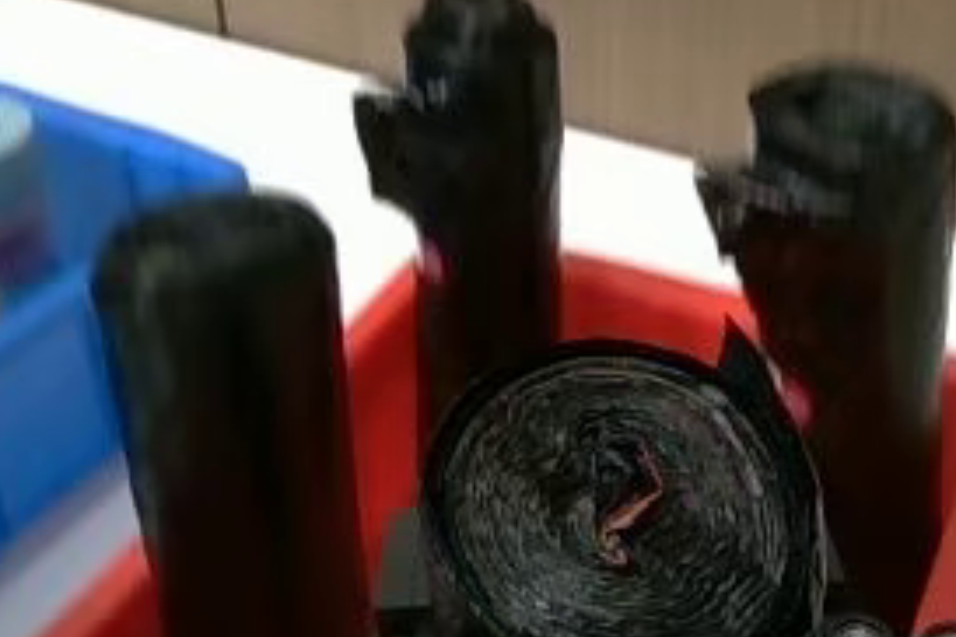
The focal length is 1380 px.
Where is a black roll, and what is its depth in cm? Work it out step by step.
Pixel: (215, 288)
Edges: (138, 518), (351, 478)
Size in the image = √((351 - 138)² + (518 - 478)²) = 217 px
Actual size ≈ 4.2 cm
Distance from the camera = focal length · actual size / size in the image = 1380 · 4.2 / 217 = 26.7 cm
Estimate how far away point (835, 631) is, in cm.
13.8
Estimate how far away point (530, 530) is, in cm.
13.8
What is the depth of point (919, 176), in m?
0.285
